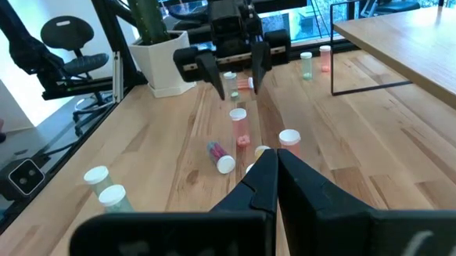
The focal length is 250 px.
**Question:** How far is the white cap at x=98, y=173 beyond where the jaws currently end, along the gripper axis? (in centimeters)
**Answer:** 17.3 centimeters

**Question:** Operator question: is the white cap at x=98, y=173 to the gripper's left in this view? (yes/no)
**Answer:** Yes

